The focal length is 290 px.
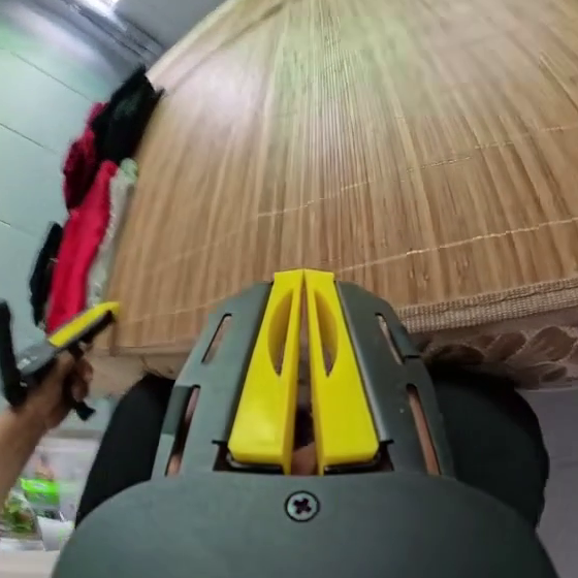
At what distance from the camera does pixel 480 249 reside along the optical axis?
0.548 ft

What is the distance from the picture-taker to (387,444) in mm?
60

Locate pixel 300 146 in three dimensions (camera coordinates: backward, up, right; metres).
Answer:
(-0.313, 0.166, 0.012)

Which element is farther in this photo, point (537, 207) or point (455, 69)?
point (455, 69)

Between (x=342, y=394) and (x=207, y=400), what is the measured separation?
3.5 cm

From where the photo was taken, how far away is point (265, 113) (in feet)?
1.29

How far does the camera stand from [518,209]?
0.509 feet

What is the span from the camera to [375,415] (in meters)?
0.07

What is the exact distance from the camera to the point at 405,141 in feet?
0.75

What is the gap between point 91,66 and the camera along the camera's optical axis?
1801mm

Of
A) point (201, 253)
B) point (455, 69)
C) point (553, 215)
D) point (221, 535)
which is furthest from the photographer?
point (201, 253)

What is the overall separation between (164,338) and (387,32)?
0.53 meters

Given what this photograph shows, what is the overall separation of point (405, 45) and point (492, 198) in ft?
0.84

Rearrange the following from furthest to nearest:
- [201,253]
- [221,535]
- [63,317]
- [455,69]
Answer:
[63,317]
[201,253]
[455,69]
[221,535]

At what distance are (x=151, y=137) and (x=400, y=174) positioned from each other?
34.28 inches

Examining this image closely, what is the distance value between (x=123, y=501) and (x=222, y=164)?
17.50 inches

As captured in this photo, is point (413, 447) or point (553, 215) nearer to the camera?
point (413, 447)

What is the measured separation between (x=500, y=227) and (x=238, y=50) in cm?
80.0

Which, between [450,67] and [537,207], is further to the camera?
[450,67]

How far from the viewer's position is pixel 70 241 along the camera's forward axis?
78.1cm

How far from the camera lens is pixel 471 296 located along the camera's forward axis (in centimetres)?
16.4

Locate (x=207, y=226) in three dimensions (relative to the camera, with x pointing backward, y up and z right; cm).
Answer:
(-38.4, 8.5, -11.2)

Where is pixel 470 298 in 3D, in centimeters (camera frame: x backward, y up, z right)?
(-16.4, -0.6, 11.7)
